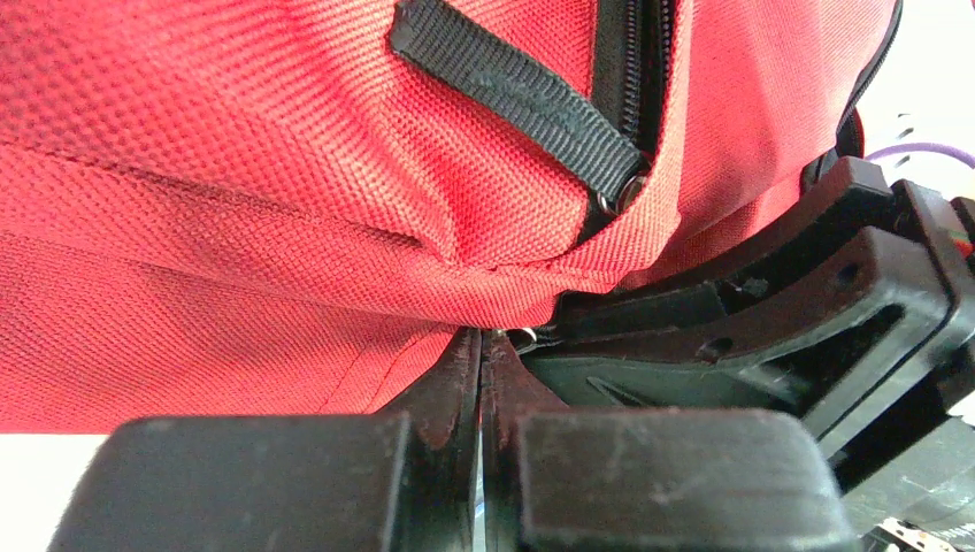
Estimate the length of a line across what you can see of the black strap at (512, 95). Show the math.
Real size ≈ 1.2 cm
Edge pixels: (499, 115), (537, 62)
Apparent size = √((537 - 499)² + (115 - 62)²) = 65 px
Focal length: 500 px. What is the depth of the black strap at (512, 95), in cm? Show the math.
Depth = focal length · real size / apparent size = 500 · 1.2 / 65 = 9.2 cm
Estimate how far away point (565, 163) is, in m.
0.100
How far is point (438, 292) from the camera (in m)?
0.115
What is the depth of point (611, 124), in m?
0.101
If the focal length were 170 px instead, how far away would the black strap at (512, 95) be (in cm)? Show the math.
Depth = focal length · real size / apparent size = 170 · 1.2 / 65 = 3.1 cm
